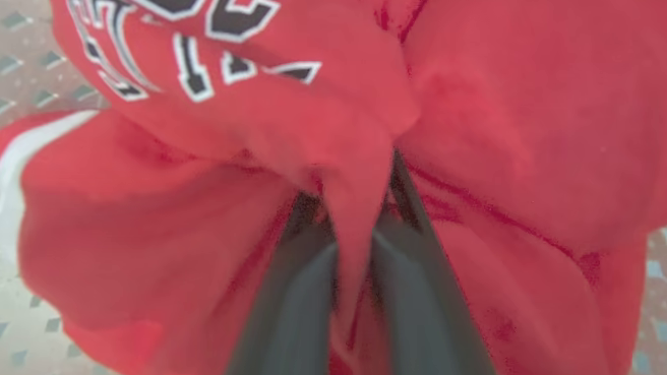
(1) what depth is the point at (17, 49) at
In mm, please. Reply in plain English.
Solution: Relative to the camera, the point at (17, 49) sits at a depth of 161 mm.
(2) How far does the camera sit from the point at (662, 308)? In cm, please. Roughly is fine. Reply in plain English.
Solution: The camera is separated from the point at (662, 308) by 14 cm.
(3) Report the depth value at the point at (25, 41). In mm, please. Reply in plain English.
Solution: In this image, the depth of the point at (25, 41) is roughly 162 mm.
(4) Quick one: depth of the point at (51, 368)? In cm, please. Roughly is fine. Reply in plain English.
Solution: The point at (51, 368) appears at a camera distance of 18 cm.
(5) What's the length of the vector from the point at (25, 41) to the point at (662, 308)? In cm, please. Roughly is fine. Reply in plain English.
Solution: The straight-line distance between the point at (25, 41) and the point at (662, 308) is 21 cm.
